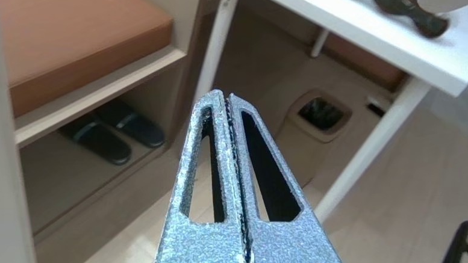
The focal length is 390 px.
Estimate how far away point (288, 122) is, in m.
1.229
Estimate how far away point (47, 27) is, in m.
0.874
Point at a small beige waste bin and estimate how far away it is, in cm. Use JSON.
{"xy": [318, 115], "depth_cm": 129.2}
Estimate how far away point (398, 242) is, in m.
1.318
